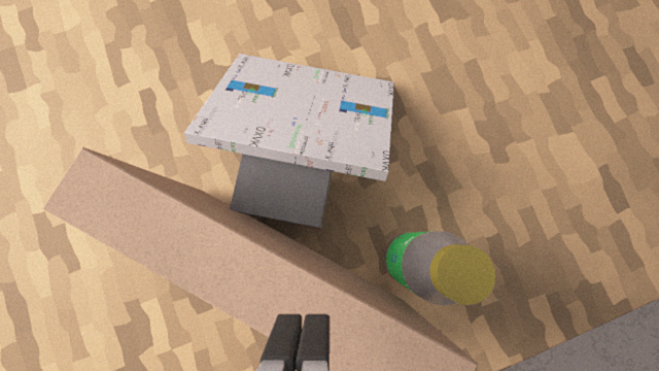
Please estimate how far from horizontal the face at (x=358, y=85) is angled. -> 34°
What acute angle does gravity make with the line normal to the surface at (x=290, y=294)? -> 0°
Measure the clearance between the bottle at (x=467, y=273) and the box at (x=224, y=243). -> 1.1 centimetres
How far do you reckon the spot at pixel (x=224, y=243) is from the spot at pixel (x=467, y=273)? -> 12.1 centimetres
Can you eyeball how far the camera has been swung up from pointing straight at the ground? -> 8°
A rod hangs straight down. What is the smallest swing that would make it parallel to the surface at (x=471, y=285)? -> 90°
